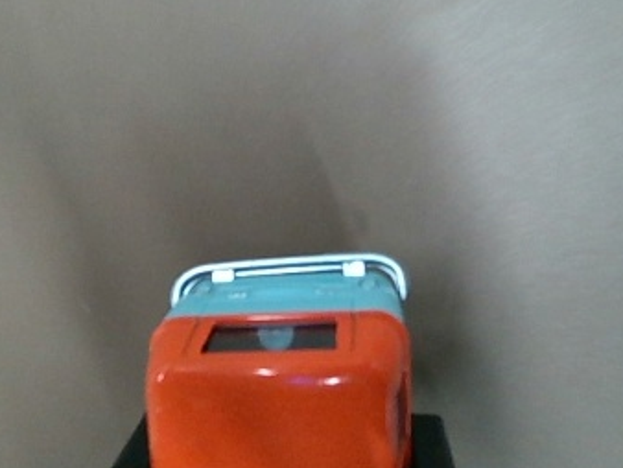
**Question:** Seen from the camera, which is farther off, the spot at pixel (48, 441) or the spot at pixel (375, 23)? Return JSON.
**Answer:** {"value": "spot at pixel (48, 441)"}

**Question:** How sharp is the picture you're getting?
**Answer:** It's somewhat soft and grainy, though the main shapes and colours are still clear.

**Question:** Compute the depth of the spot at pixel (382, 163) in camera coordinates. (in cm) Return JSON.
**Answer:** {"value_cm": 18.5}

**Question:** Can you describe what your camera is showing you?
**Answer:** A glossy orange-red object with a light blue section and a shiny pale rail, resembling a toy vehicle, sits at the bottom of the view. Dark parts show at its lower left and right, probably the gripper. Behind it is a plain greyish-beige surface with soft shadows.

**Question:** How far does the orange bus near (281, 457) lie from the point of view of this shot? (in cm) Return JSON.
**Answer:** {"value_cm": 12.4}

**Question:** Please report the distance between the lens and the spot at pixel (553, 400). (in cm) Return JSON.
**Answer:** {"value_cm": 19.6}

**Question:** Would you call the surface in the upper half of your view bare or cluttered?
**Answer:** Bare

